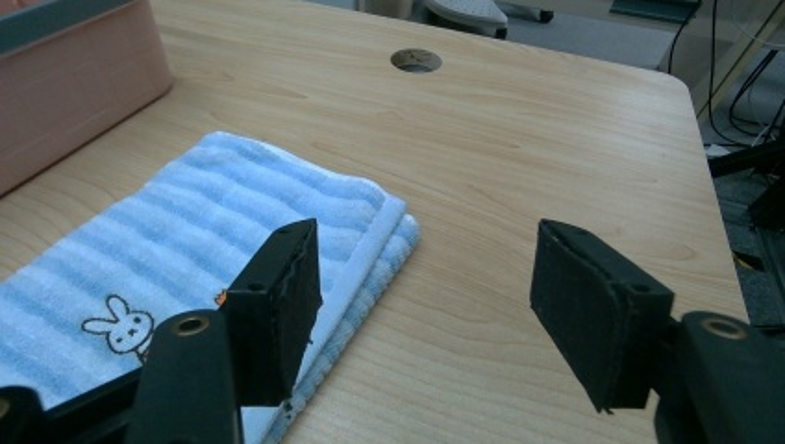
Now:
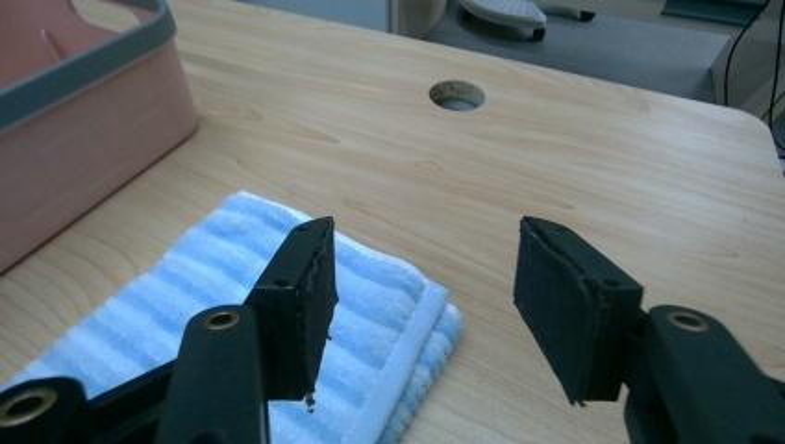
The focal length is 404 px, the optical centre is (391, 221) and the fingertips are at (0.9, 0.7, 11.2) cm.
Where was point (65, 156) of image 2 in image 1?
[46, 95]
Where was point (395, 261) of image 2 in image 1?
[358, 179]
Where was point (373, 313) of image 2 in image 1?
[338, 222]
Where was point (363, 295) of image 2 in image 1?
[330, 209]
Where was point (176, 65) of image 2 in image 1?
[151, 21]
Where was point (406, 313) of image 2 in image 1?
[368, 218]
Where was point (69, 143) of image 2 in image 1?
[50, 83]
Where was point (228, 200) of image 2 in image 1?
[205, 138]
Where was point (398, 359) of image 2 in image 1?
[362, 253]
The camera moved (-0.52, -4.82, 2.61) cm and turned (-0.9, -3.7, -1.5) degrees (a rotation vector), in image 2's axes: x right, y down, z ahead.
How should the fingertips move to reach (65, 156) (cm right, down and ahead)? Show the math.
In image 1: (46, 95)
Lens distortion: small
Corrected for the turn = (46, 95) rotated by (0.9, 3.7, 1.5) degrees = (91, 86)
Disparity in y = 86 - 156 = -70 px
Pixels from centre = 86 - 221 = -135 px
Depth = (focal length · move down - pixels from centre · move ahead) / disparity = (404 · (-4.82) - (-135) · 2.61) / (-70) = (-1947.28 - (-352.35)) / (-70) = -1594.93 / (-70) = 22.8 cm
Right of the camera ≈ -18.6 cm
Down from the camera ≈ -3.7 cm
From the fingertips = (right, down, depth) - fingertips = (-18.6, -3.7, 22.8) - (0.9, 0.7, 11.2) = (-19.5, -4.4, 11.6) cm
Would the fingertips close on that exact spot? no
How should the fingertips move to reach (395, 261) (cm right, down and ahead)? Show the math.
In image 1: (358, 179)
Lens distortion: small
Corrected for the turn = (358, 179) rotated by (0.9, 3.7, 1.5) degrees = (385, 172)
Disparity in y = 172 - 261 = -89 px
Pixels from centre = 172 - 221 = -49 px
Depth = (focal length · move down - pixels from centre · move ahead) / disparity = (404 · (-4.82) - (-49) · 2.61) / (-89) = (-1947.28 - (-127.89)) / (-89) = -1819.39 / (-89) = 20.4 cm
Right of the camera = (x - centre x) · depth / focal length = (395 - 391) · 20.4 / 404 = 0.2 cm
Down from the camera = (y - centre y) · depth / focal length = (261 - 221) · 20.4 / 404 = 2.0 cm
From the fingertips = (right, down, depth) - fingertips = (0.2, 2.0, 20.4) - (0.9, 0.7, 11.2) = (-0.7, 1.3, 9.2) cm
Would the fingertips close on that exact spot? no
